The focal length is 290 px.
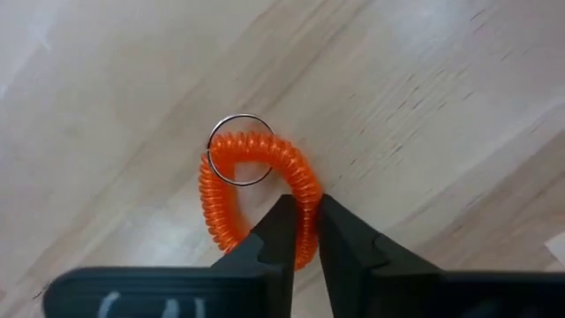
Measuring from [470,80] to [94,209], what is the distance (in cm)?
12.0

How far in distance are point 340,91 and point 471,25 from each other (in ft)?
0.113

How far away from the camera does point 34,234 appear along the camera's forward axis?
10.0 centimetres

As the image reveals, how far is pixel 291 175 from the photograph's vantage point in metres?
0.085

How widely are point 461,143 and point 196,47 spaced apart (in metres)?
0.077

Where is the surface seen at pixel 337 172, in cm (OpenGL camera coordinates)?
(1.6, -0.3, -8.5)

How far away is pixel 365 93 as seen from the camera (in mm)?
76

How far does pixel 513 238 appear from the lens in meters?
0.092

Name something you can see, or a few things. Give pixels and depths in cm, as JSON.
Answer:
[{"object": "orange keychain", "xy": [256, 191], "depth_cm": 9.5}]

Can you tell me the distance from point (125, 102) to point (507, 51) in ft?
0.331

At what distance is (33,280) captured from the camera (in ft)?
0.356

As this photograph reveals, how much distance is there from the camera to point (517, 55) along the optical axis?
7.0 cm

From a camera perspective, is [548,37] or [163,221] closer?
[548,37]

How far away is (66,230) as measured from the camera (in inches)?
3.88

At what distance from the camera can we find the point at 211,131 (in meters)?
0.082

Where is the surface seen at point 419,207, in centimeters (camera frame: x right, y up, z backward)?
(4.2, -1.4, -8.8)

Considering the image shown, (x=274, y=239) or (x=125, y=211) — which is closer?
(x=274, y=239)
